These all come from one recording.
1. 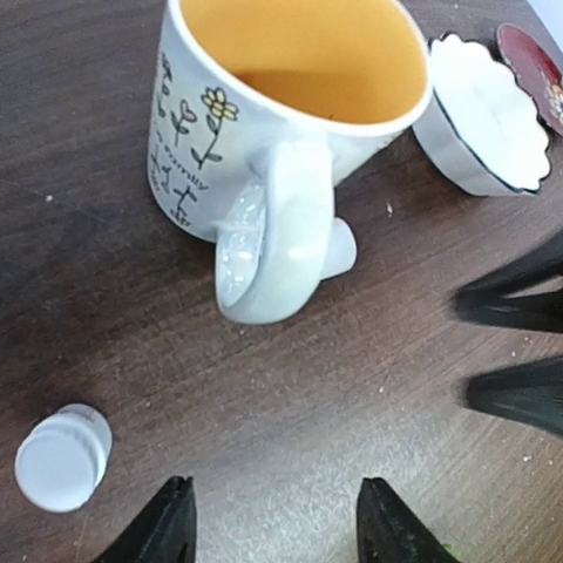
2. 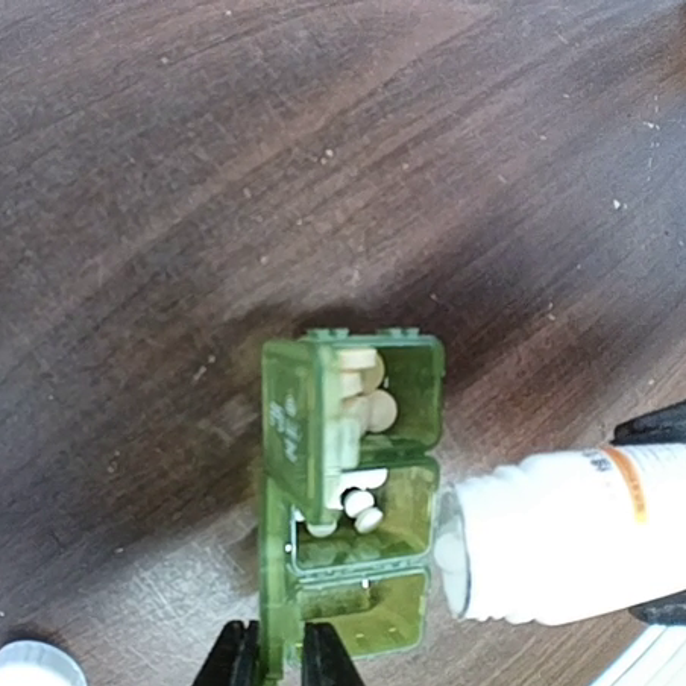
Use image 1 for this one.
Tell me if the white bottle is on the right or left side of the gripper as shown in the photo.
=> left
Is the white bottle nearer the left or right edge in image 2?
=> right
